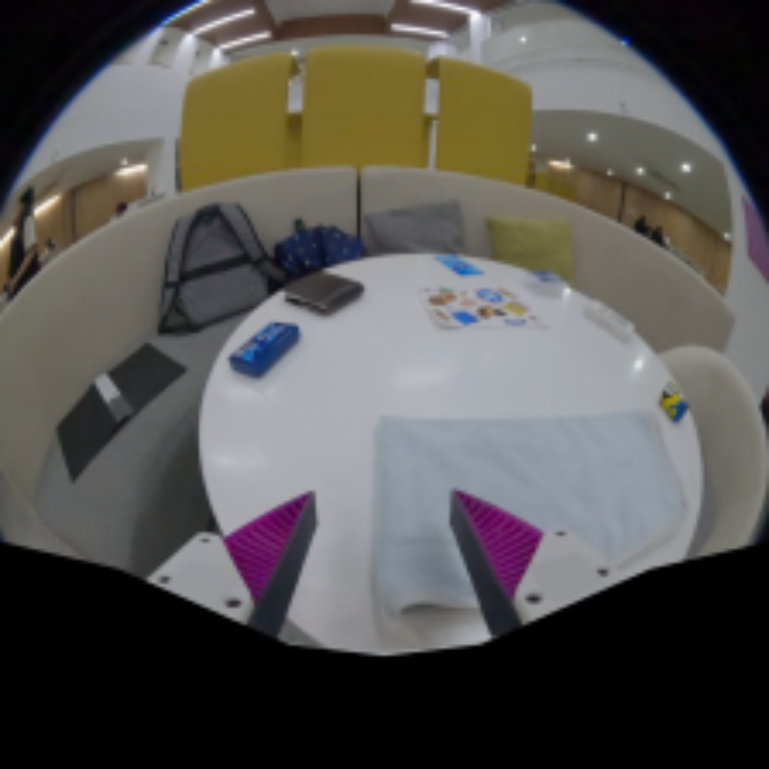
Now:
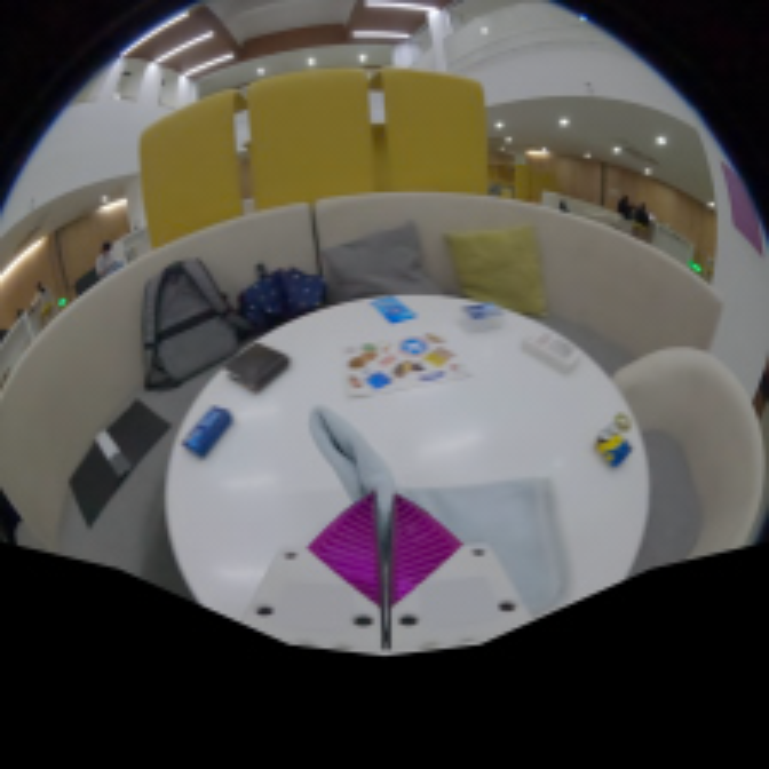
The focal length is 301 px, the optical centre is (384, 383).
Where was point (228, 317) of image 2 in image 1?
[262, 265]
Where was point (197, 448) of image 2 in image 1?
[252, 364]
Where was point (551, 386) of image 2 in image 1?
[615, 348]
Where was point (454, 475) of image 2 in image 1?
[562, 407]
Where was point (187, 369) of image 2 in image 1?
[210, 313]
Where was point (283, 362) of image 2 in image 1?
[356, 289]
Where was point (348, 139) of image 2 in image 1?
[401, 114]
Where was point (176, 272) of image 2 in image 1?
[211, 214]
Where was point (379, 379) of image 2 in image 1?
[464, 316]
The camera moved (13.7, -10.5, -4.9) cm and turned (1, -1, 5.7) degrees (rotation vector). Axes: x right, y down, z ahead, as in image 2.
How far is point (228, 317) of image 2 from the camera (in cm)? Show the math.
Same point in image 1: (262, 265)
Lens distortion: too large to triangulate
Depth ≈ 101.2 cm
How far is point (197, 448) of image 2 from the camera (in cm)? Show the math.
Same point in image 1: (252, 364)
Lens distortion: too large to triangulate
Depth ≈ 39.1 cm
